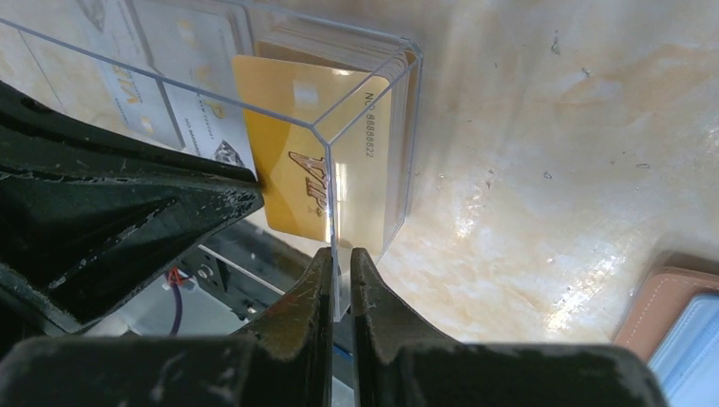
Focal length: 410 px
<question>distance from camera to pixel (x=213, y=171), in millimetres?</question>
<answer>155 mm</answer>
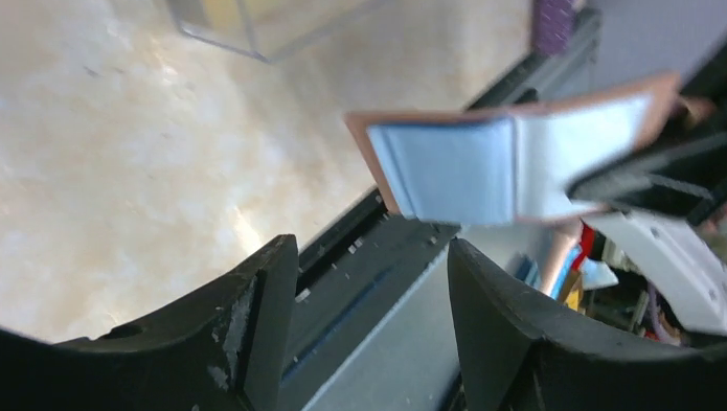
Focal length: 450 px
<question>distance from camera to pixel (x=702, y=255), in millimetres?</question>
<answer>462 mm</answer>
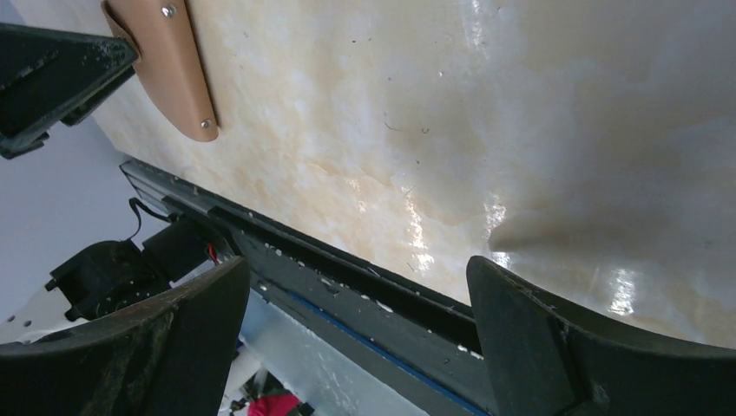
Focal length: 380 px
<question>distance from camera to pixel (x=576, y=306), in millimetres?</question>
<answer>95 mm</answer>
